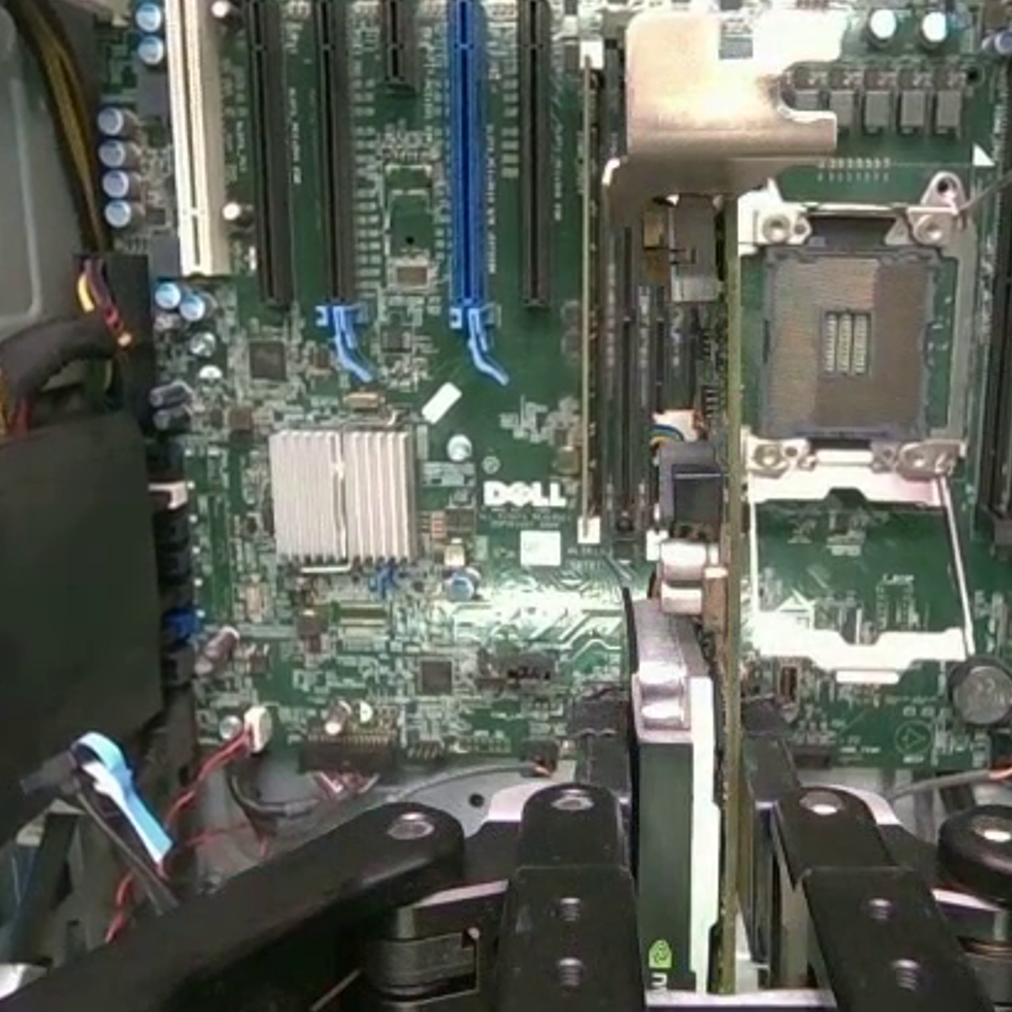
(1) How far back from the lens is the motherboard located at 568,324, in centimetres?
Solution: Roughly 30.2 cm from the viewpoint.
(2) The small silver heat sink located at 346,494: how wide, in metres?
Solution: Close to 0.045 m.
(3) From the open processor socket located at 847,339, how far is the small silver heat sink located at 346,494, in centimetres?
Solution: Looks like 16.4 cm.
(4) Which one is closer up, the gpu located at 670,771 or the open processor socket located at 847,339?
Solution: The gpu is closest.
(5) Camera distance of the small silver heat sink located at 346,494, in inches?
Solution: 12.2 in, roughly.
